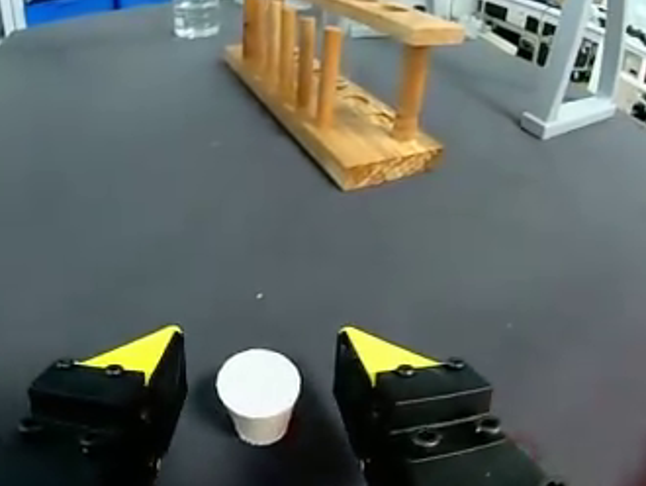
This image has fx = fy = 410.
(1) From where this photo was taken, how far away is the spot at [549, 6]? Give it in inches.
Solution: 58.8 inches
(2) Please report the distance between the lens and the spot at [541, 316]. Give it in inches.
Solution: 6.2 inches
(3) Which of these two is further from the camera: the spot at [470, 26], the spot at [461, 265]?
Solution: The spot at [470, 26]
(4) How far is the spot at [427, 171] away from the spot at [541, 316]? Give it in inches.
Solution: 4.4 inches
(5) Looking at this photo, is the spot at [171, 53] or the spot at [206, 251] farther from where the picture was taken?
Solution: The spot at [171, 53]
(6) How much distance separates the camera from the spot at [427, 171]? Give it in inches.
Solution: 9.3 inches
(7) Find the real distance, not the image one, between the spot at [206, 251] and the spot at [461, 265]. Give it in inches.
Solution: 4.4 inches
